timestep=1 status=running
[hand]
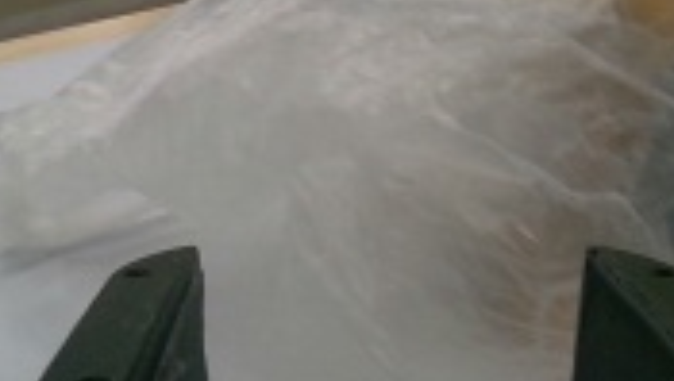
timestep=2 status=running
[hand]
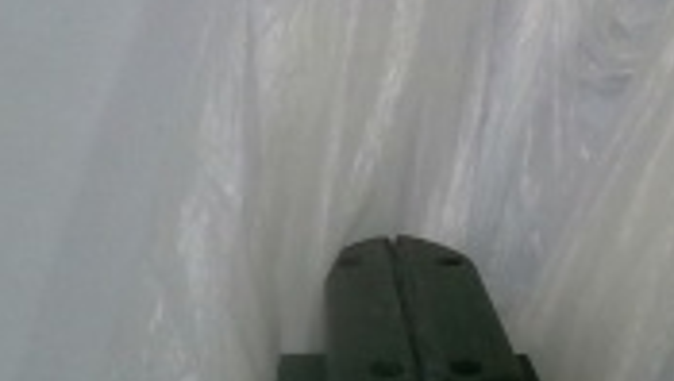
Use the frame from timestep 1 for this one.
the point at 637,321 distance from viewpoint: 8.5 cm
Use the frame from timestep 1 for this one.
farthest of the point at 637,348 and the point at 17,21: the point at 17,21
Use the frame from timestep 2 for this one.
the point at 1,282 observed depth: 13.3 cm
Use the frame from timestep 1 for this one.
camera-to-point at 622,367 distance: 8.8 cm
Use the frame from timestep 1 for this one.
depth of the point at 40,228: 30.5 cm
